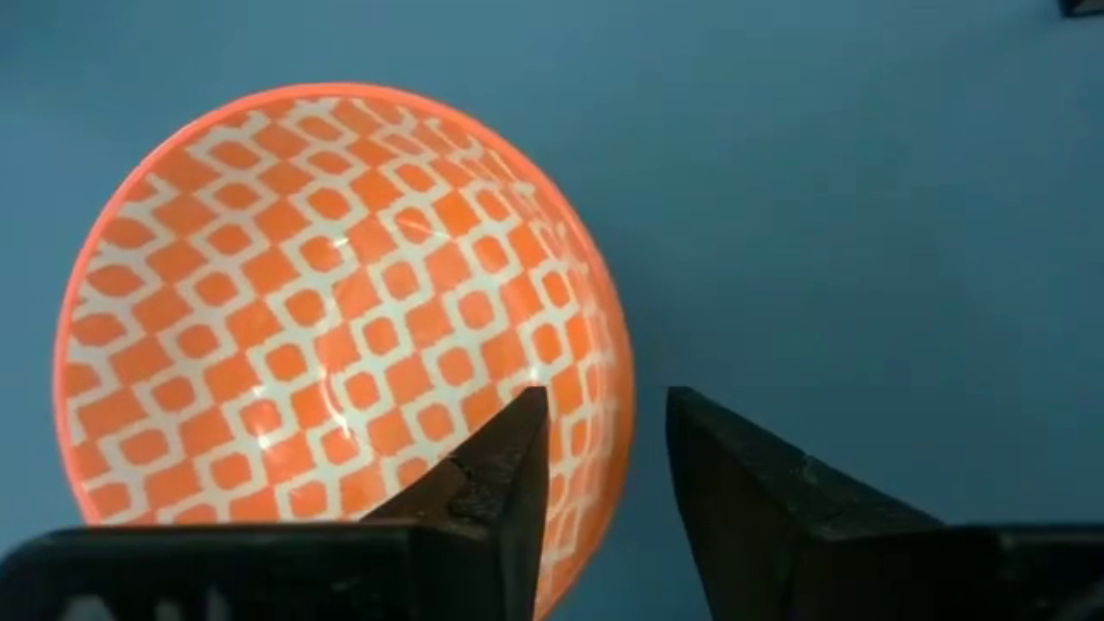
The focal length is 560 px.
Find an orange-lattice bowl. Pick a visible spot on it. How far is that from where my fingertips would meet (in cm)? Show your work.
Where the fingertips would meet: at (608, 414), depth ≈ 11.0 cm
Orange-lattice bowl: at (338, 278), depth ≈ 14.4 cm
Ahead = object depth − fingertip depth = 14.4 − 11.0 = 3.4 cm
Right of the fingertips ≈ -6.6 cm
Down from the fingertips ≈ -2.9 cm
Distance = √(ahead² + right² + down²) = √(3.4² + (-6.6)² + (-2.9)²) = 8.0 cm
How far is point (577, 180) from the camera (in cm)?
19.4
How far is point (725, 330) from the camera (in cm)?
18.1
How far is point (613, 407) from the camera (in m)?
0.100
